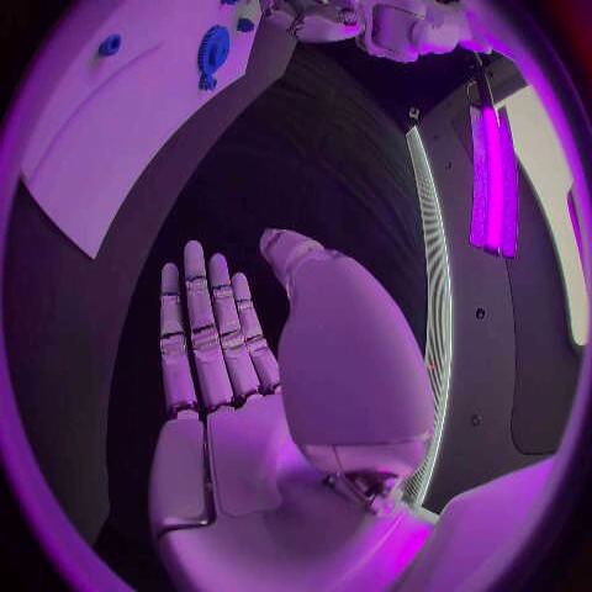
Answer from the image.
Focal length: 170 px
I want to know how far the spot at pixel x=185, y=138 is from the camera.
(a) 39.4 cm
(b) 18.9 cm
b
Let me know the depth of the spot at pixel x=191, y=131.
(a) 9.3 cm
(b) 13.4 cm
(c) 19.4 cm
c
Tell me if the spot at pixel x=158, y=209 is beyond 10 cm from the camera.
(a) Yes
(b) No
a
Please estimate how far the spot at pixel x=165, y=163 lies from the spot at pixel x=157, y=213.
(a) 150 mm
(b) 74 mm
b
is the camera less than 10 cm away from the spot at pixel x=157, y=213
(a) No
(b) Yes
a
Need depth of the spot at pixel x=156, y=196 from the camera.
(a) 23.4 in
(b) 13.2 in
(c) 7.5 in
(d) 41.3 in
c
